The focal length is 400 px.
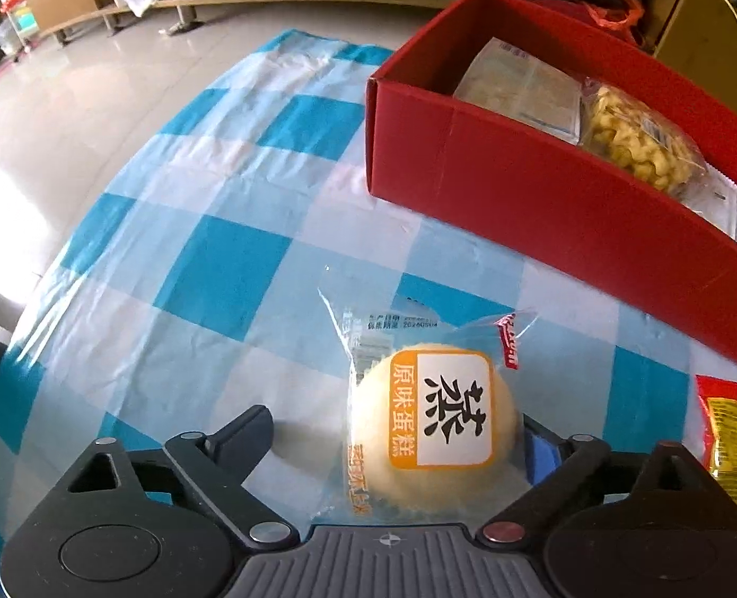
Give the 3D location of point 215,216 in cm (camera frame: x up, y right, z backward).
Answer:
(4.5, -8.2, -19.9)

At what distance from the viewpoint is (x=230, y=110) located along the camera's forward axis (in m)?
0.24

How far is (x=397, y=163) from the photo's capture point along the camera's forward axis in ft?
0.56

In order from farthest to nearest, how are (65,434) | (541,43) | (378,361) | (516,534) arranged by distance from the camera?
(541,43)
(65,434)
(378,361)
(516,534)

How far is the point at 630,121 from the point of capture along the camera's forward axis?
184mm

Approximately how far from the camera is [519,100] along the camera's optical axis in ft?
0.59

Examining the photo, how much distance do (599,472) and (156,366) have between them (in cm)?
17.8

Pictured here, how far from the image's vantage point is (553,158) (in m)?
0.13

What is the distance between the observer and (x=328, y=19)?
775 mm

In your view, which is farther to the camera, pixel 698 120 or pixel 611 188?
pixel 698 120

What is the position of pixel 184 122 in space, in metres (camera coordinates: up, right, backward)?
(0.126, -0.130, -0.238)

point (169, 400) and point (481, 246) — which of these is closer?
point (169, 400)

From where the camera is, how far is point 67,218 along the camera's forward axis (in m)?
0.57

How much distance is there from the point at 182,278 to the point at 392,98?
129 millimetres

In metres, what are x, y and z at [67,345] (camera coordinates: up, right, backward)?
(-0.022, -0.165, -0.169)

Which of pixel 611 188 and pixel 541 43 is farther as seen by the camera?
pixel 541 43

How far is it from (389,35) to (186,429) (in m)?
0.87

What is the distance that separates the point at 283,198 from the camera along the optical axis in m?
0.20

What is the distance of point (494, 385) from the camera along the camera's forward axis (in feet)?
0.37

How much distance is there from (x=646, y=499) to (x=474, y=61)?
0.23 metres

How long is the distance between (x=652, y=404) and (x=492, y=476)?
115 millimetres

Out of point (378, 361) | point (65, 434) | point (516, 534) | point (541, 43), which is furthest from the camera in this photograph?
point (541, 43)

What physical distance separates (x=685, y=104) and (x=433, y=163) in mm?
232
